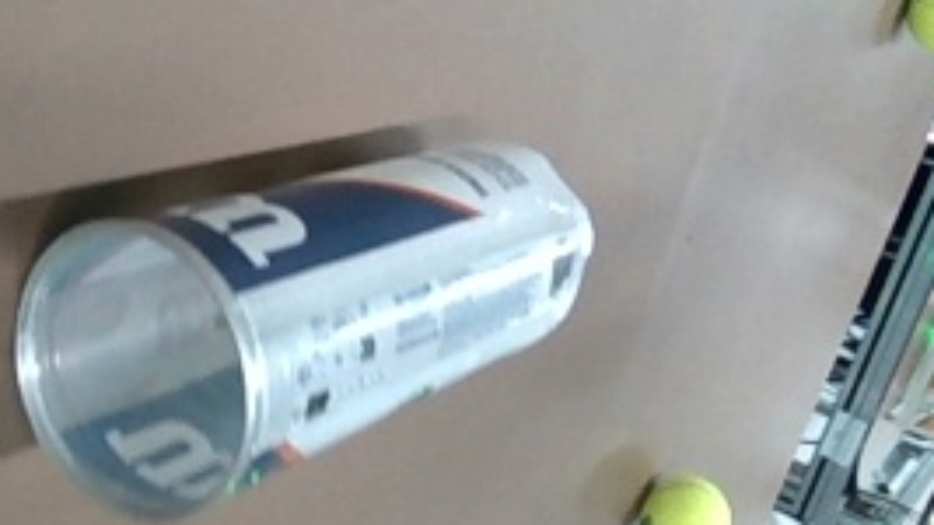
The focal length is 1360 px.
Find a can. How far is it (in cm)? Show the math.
Pixel: (299, 327)
Endpoints: (278, 186), (333, 442)
Span in the image = √((333 − 278)² + (442 − 186)²) = 262 px
True span ≈ 7.1 cm
Depth = focal length × true span ÷ span in the image = 1360 × 7.1 ÷ 262 = 36.9 cm
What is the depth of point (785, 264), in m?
1.085
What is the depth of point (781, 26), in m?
0.806
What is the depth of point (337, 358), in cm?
35.0
